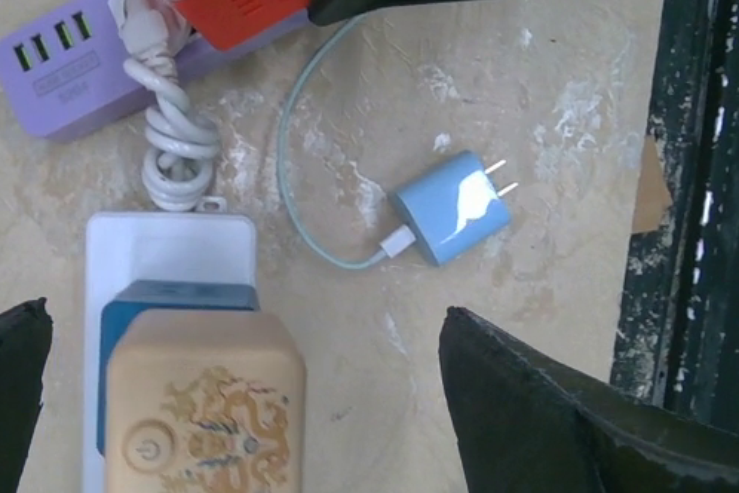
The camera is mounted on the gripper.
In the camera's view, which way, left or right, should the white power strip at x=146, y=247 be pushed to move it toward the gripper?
Right
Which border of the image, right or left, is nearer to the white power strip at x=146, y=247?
Left
